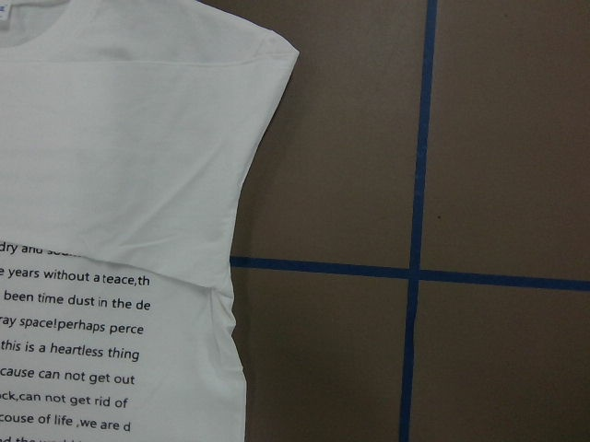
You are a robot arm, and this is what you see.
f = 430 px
(1) Using depth, how far is point (517, 150) from point (391, 112) in meters? Answer in JSON.
Solution: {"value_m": 0.13}
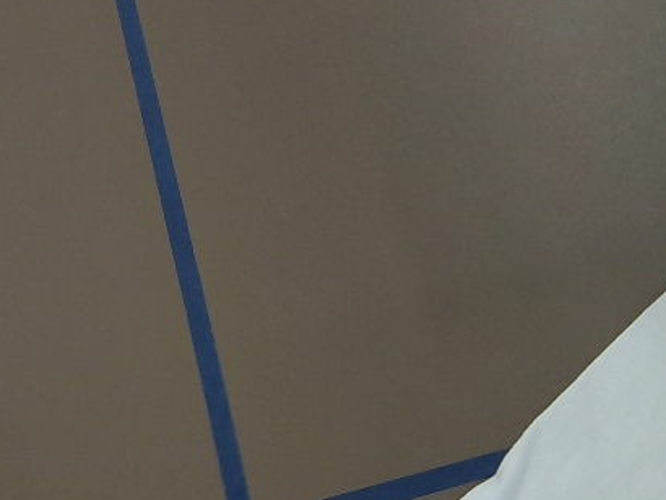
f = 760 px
(2) Using depth, how far is point (18, 474) from point (104, 492) in meters? Answer in JSON.
Solution: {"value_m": 0.04}
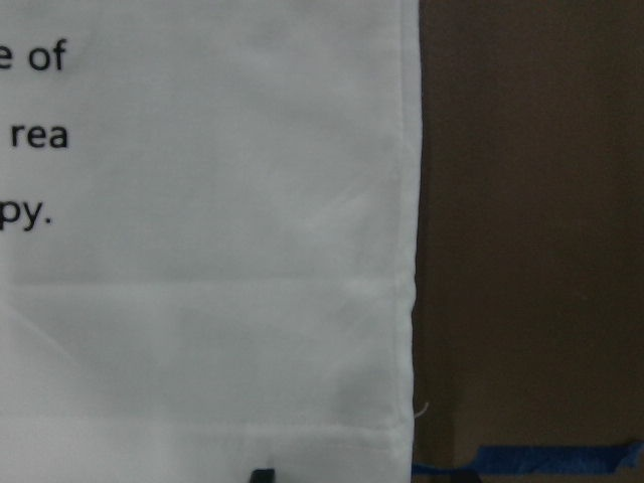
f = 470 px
(3) Using depth, how far is point (209, 174) from point (51, 85) in meters? Answer in JSON.
Solution: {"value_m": 0.05}
